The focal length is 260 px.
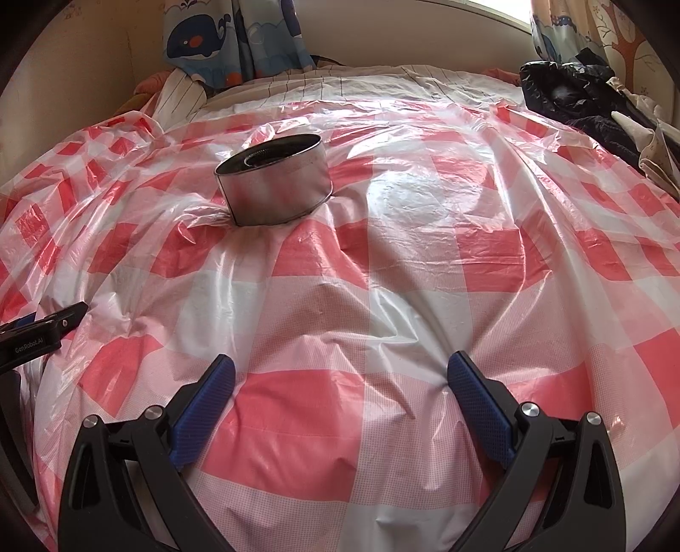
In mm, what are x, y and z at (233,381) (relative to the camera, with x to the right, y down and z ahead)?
(-49, 44, 104)

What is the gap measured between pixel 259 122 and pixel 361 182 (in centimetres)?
33.7

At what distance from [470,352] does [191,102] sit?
36.46 inches

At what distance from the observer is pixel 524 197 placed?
0.511 ft

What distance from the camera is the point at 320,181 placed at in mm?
195

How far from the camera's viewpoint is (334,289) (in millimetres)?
138

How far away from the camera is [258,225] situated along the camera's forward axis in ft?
0.619

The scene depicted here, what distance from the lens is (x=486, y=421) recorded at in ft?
0.225

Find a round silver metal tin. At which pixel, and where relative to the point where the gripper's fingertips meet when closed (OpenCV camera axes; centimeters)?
[276, 182], offset (-4.9, -11.0, 4.6)

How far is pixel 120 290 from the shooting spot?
14.6cm

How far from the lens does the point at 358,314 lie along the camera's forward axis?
0.128 m

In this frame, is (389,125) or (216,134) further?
(216,134)

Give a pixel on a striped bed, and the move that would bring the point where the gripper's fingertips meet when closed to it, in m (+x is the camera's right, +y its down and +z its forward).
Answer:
[340,85], offset (-0.007, -0.588, 0.444)

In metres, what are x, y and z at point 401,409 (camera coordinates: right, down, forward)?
(0.023, 0.050, 0.093)

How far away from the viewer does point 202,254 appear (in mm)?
169

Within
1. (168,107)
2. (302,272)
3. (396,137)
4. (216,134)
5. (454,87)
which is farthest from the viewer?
(454,87)

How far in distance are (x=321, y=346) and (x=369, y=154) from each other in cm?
20.7

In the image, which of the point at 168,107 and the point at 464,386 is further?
the point at 168,107

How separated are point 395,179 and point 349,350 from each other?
14.9 centimetres

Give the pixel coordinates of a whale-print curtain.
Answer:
[238,38]
